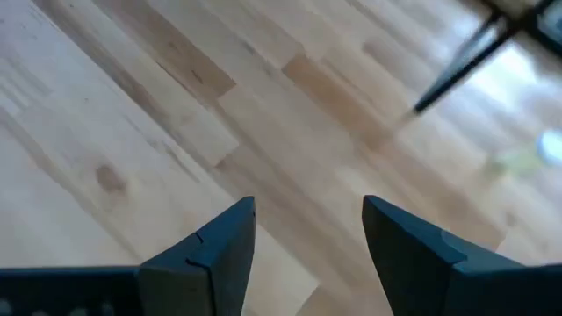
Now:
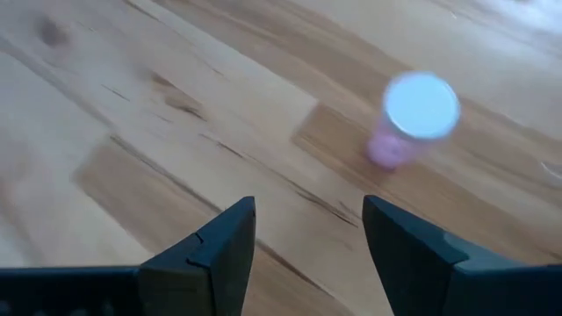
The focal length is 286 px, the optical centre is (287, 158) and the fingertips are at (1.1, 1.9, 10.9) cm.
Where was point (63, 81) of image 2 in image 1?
[112, 223]
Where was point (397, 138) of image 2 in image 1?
out of view
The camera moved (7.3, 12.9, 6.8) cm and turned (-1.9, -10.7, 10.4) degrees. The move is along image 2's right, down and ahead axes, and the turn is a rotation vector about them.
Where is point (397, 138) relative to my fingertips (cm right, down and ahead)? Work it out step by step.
Same point in image 1: out of view, so can't triangulate
Depth ≈ 11.3 cm
Right of the camera = (x - centre x) · depth / focal length = (397 - 287) · 11.3 / 286 = 4.3 cm
Down from the camera = (y - centre y) · depth / focal length = (138 - 158) · 11.3 / 286 = -0.8 cm
From the fingertips = (right, down, depth) - fingertips = (4.3, -0.8, 11.3) - (1.1, 1.9, 10.9) = (3.2, -2.7, 0.4) cm
Would closing now pinch that exact spot? no
